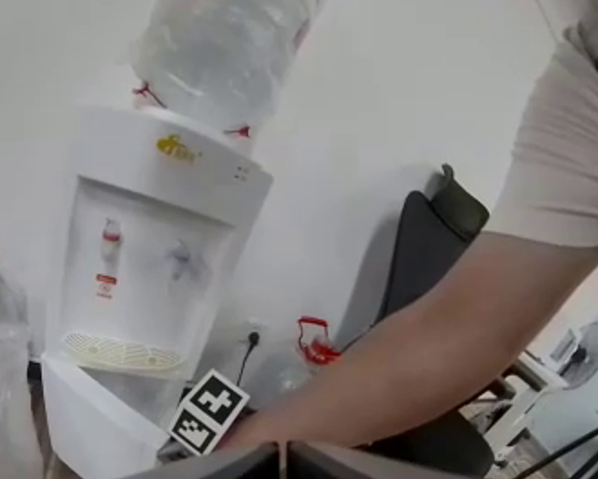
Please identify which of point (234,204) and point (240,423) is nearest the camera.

Point (240,423)

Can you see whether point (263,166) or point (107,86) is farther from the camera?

Point (263,166)

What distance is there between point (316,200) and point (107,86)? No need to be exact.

59 centimeters

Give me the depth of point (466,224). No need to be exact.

95 centimeters

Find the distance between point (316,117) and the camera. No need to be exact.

73 centimeters

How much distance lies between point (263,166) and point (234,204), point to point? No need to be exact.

33 centimeters

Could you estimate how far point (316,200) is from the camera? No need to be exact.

80 centimeters

